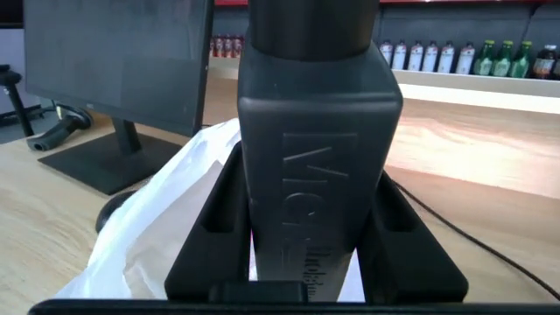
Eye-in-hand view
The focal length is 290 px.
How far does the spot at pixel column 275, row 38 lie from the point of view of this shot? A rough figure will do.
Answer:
6 centimeters.
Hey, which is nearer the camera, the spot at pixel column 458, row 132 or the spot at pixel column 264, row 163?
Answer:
The spot at pixel column 264, row 163.
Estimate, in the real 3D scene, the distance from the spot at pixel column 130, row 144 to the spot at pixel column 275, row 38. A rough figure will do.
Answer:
56 centimeters.
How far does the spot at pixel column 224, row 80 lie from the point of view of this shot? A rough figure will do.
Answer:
59 centimeters.
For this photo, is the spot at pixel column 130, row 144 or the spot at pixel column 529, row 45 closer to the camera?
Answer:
The spot at pixel column 130, row 144.
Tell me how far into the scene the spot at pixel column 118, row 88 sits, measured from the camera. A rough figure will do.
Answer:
44 centimeters.
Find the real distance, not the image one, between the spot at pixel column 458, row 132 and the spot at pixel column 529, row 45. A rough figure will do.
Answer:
145 centimeters.
